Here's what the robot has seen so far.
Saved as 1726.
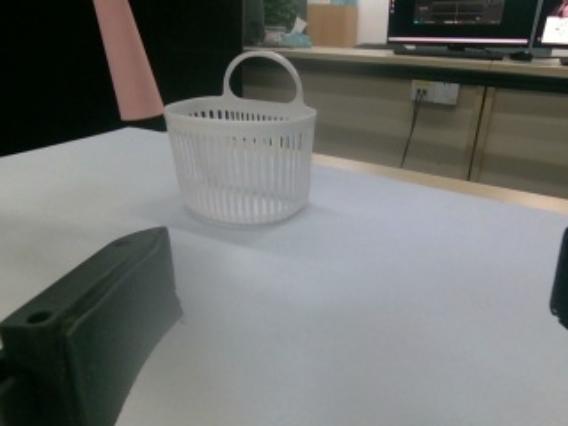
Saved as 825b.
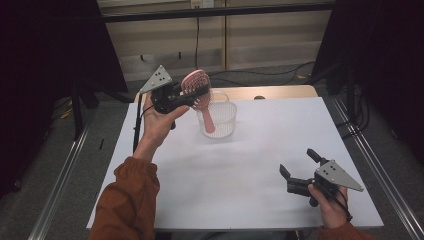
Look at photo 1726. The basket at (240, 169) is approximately 0.129 metres in width.
